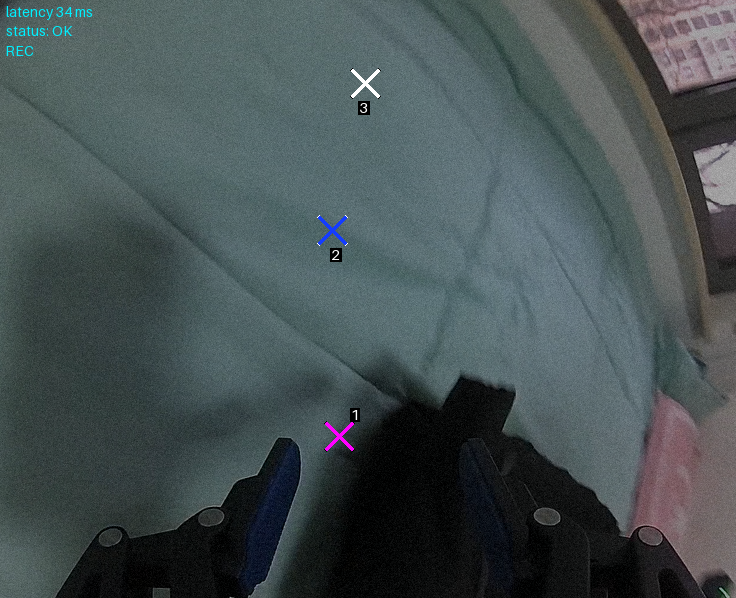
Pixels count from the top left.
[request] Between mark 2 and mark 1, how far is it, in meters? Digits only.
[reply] 0.136
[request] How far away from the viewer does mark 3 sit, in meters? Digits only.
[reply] 0.306
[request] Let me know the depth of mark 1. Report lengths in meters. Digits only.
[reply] 0.199
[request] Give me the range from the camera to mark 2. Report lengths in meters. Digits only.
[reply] 0.247
